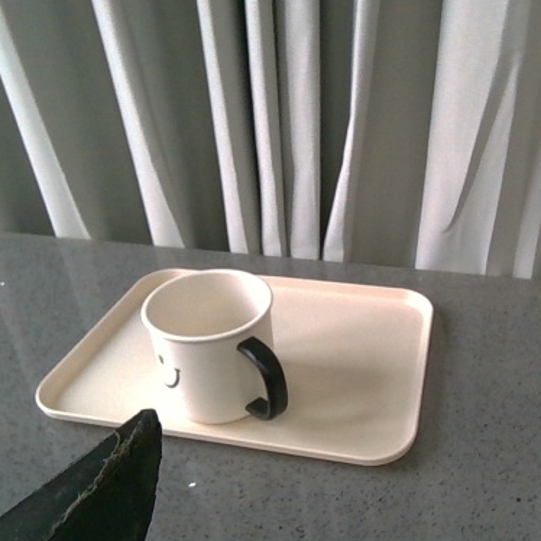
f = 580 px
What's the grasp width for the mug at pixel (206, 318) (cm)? 8.1 cm
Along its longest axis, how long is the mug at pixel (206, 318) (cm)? 12.1 cm
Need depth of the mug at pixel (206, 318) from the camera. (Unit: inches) 18.5 in
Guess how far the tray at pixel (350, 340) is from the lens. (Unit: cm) 52.8 cm
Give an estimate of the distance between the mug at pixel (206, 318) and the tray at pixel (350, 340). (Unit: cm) 13.3 cm
